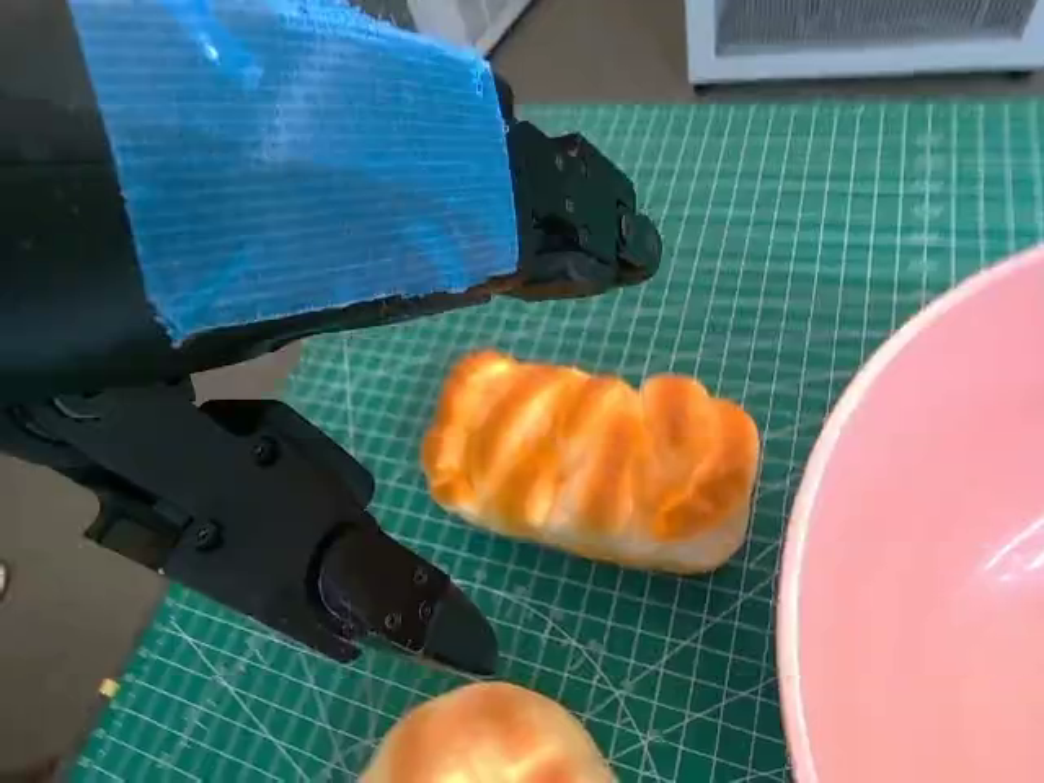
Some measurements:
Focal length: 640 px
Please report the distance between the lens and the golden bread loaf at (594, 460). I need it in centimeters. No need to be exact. roughly 19 cm
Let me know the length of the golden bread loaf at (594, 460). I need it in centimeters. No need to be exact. roughly 11 cm
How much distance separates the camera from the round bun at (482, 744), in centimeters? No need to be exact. roughly 16 cm
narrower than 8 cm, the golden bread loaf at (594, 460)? yes
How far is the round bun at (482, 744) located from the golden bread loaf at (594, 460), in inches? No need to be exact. roughly 3 in
